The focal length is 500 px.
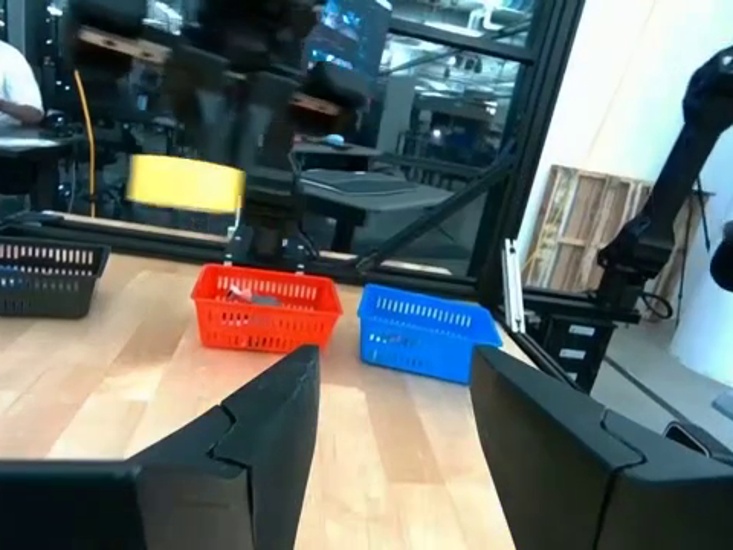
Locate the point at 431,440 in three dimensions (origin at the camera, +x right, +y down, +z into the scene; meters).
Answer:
(0.056, 0.144, 0.430)

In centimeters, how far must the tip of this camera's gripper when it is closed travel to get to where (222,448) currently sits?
5.3

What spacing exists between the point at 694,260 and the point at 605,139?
0.989 meters

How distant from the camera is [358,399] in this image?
1.535ft

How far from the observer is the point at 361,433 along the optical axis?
0.419 meters

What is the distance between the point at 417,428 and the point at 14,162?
6.532 ft

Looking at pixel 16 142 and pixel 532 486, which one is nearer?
pixel 532 486

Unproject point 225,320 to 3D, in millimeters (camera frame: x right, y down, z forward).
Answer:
(-142, 45, 489)

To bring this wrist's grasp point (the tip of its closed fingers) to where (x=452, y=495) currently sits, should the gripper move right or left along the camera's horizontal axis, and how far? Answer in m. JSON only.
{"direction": "right", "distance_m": 0.058}

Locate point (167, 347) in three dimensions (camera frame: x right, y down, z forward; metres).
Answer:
(-0.200, 0.073, 0.486)

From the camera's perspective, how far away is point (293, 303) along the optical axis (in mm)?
602

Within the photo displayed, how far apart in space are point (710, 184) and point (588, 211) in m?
0.779

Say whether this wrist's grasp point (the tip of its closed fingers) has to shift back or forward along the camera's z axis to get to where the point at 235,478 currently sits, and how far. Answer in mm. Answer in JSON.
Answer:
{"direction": "back", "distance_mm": 54}

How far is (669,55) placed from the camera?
2.891 metres

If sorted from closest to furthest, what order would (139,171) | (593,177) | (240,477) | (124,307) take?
1. (240,477)
2. (139,171)
3. (124,307)
4. (593,177)

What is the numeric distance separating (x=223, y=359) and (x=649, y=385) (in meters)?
2.690

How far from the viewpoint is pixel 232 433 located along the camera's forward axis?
66mm

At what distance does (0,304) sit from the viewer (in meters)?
0.471

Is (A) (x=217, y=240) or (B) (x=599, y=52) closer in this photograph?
(A) (x=217, y=240)

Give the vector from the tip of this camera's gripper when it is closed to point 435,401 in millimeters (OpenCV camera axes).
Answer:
(63, 105, 384)

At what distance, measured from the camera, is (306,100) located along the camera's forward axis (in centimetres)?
35.4

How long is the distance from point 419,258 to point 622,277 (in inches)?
13.66

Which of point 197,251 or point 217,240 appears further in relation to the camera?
point 217,240

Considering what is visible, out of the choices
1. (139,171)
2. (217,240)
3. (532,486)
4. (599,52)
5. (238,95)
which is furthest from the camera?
(599,52)

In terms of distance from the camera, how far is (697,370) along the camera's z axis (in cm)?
297.3

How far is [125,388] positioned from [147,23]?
0.285 meters

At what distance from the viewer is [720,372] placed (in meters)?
2.845
